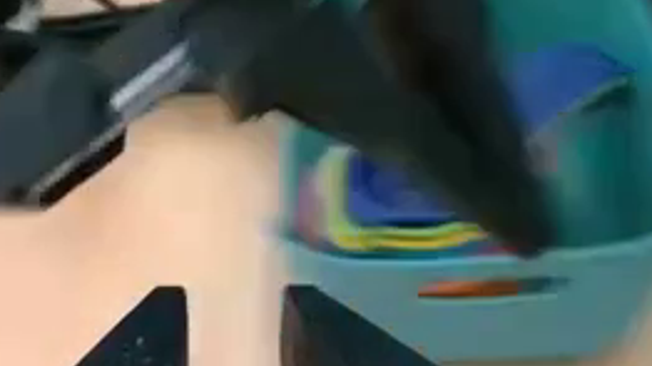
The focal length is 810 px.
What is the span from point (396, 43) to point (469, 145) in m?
0.026

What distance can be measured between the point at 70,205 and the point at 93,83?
0.854ft

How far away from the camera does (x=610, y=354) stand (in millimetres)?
317

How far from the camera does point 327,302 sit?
10.0 centimetres

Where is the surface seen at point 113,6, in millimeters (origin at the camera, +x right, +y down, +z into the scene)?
(-138, -115, 509)

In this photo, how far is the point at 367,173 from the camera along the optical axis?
0.959 ft

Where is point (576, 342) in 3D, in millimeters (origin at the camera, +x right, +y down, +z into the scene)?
(84, 55, 298)

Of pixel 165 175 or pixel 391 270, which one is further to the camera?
pixel 165 175

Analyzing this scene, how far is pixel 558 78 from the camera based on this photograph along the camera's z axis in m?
0.324

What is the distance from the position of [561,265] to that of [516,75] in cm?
9.5

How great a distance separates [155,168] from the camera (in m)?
0.417

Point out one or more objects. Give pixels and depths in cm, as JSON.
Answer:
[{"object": "basket", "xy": [608, 272], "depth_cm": 26.1}]

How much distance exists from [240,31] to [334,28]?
0.065 feet

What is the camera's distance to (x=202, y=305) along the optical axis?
352 mm

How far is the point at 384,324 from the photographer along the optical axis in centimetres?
29.7

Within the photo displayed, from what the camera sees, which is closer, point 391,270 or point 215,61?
point 215,61

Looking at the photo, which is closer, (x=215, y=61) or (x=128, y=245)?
(x=215, y=61)

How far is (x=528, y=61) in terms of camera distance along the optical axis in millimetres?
333
